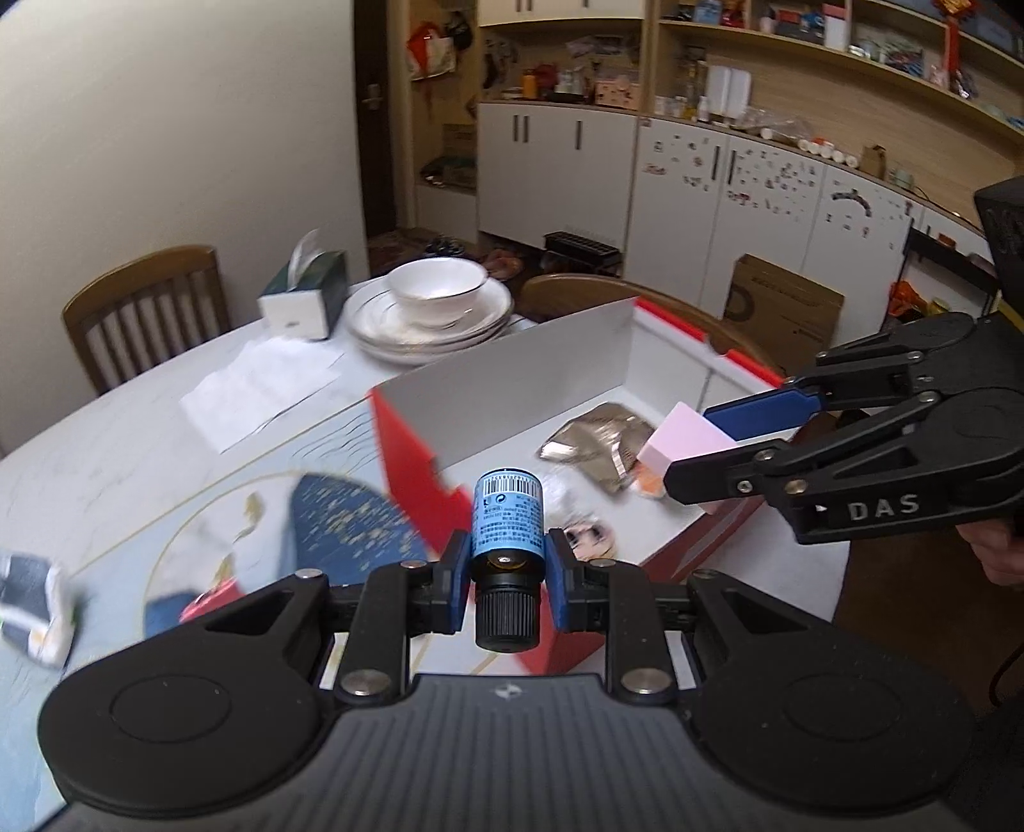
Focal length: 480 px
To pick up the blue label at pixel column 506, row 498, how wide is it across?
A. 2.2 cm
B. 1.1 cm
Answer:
A
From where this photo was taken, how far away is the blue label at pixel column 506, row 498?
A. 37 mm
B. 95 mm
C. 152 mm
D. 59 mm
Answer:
C
